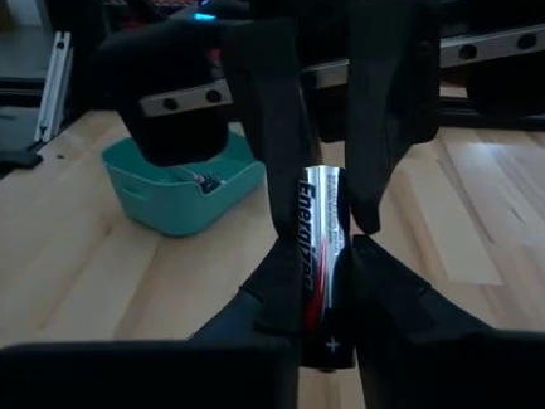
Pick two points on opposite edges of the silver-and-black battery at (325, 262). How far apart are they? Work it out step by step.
Actual span ≈ 4.7 cm
Edges: (323, 165), (328, 369)
Apparent span = √((328 − 323)² + (369 − 165)²) = 204 px
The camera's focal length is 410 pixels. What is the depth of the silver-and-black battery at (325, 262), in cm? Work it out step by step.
Depth = focal length × actual span ÷ apparent span = 410 × 4.7 ÷ 204 = 9.4 cm
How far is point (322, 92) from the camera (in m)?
0.169
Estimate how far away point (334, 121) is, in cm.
17.7
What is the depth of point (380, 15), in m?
0.134
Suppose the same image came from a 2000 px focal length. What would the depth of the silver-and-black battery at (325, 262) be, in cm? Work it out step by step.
Depth = focal length × actual span ÷ apparent span = 2000 × 4.7 ÷ 204 = 46.1 cm
